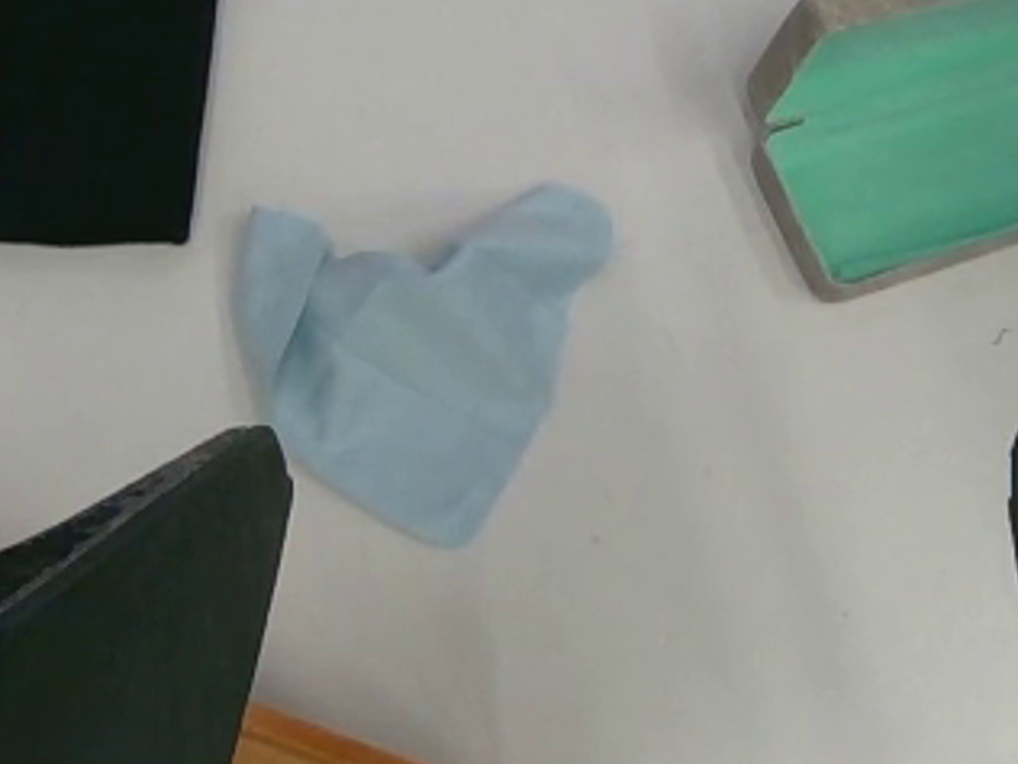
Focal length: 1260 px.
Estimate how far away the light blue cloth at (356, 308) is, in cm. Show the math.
True size ≈ 10.3 cm
Opposite edges: (243, 263), (551, 386)
Apparent size = √((551 − 243)² + (386 − 263)²) = 332 px
Depth = focal length × true size ÷ apparent size = 1260 × 10.3 ÷ 332 = 39.1 cm
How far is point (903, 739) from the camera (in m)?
0.389
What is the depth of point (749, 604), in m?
0.394
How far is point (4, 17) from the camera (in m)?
0.397
